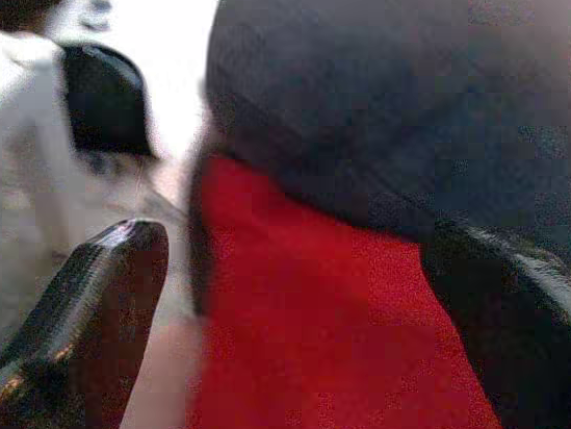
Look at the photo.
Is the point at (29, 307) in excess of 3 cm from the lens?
Yes
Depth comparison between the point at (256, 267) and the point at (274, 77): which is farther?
point at (256, 267)
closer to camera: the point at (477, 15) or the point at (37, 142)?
point at (477, 15)
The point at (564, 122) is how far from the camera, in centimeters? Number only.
14.8
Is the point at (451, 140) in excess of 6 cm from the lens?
Yes
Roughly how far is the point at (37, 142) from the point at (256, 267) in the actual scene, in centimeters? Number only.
40.0
